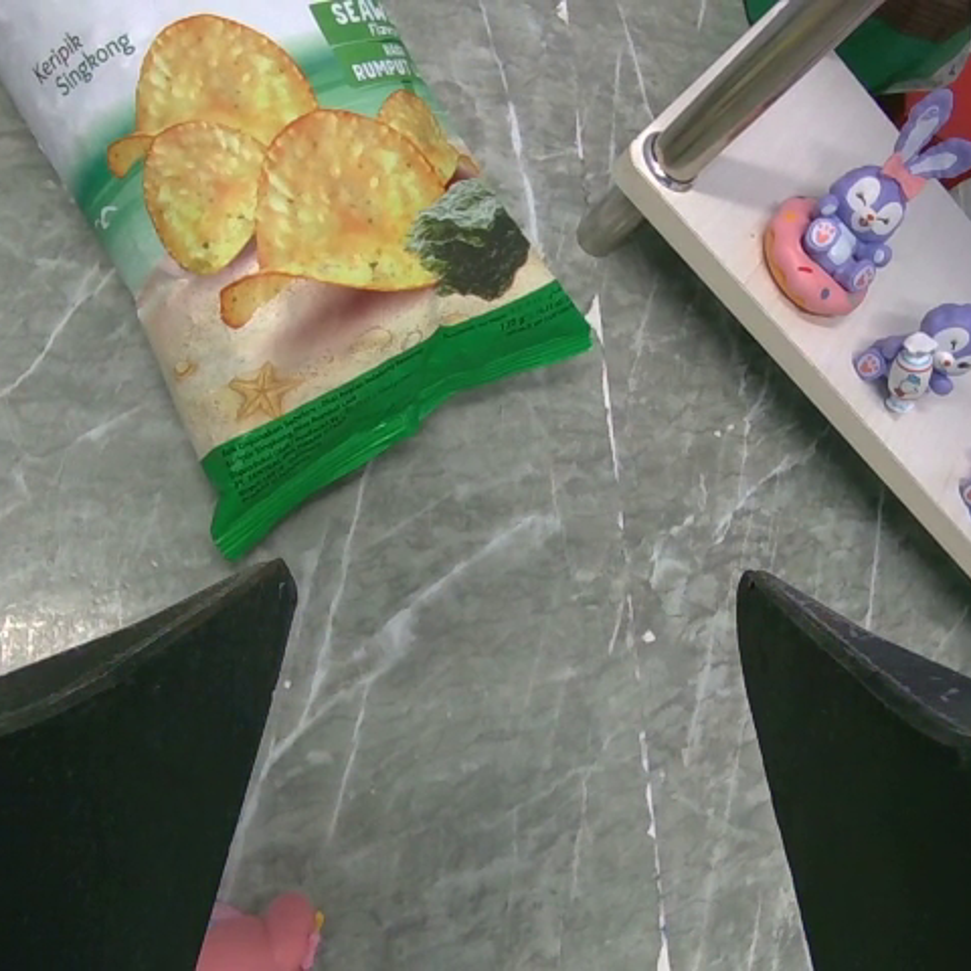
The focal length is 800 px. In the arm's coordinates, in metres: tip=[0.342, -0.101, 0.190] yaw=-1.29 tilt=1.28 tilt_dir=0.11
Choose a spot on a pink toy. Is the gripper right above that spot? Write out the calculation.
Pink toy: pixel (276, 941)
Spot straight below the gripper: (302, 679)
Gap right in the image ≈ -0.008 m
Gap up in the image ≈ -0.080 m
Image right, in the arm's axes = (cos(yaw), sin(yaw)) = (cos(-1.29), sin(-1.29)) = (0.277, -0.961)
Image up, in the arm's axes = (-sin(yaw), cos(yaw)) = (0.961, 0.277)
Move = gap right × image right + gap up × image up = -0.008 × (0.277, -0.961) + (-0.080) × (0.961, 0.277) = (-0.079, -0.014) m
Goal = tip + move = (0.342, -0.101) + (-0.079, -0.014) = (0.263, -0.115) m
Distance to move = √((-0.079)² + (-0.014)²) = 0.080 m
Lined up (within 0.02 m)? 0.080 ≥ 0.02, so no
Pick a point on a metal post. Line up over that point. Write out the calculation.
Metal post: pixel (802, 31)
Spot straight below the gripper: (302, 679)
Gap right in the image ≈ 0.119 m
Gap up in the image ≈ 0.225 m
Image right, in the arm's axes = (cos(yaw), sin(yaw)) = (cos(-1.29), sin(-1.29)) = (0.277, -0.961)
Image up, in the arm's axes = (-sin(yaw), cos(yaw)) = (0.961, 0.277)
Move = gap right × image right + gap up × image up = 0.119 × (0.277, -0.961) + 0.225 × (0.961, 0.277) = (0.249, -0.052) m
Goal = tip + move = (0.342, -0.101) + (0.249, -0.052) = (0.591, -0.153) m
Distance to move = √(0.249² + (-0.052)²) = 0.254 m
Lined up before moving (within 0.02 m)? 0.254 ≥ 0.02, so no
